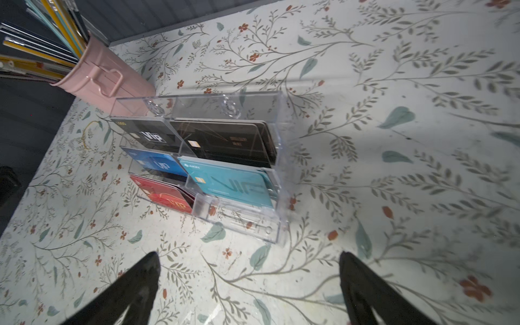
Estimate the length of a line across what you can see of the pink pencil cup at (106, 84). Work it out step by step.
Physical size ≈ 8.4 cm
Endpoints: (90, 103), (125, 62)
Size in the image = √((125 - 90)² + (103 - 62)²) = 54 px
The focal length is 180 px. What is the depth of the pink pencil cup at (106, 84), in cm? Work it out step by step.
Distance from the camera = focal length × physical size / size in the image = 180 × 8.4 / 54 = 28.0 cm
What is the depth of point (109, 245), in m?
0.28
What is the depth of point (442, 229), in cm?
14.3
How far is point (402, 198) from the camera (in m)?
0.16
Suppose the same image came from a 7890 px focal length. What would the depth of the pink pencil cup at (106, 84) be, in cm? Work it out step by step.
Distance from the camera = focal length × physical size / size in the image = 7890 × 8.4 / 54 = 1227.3 cm
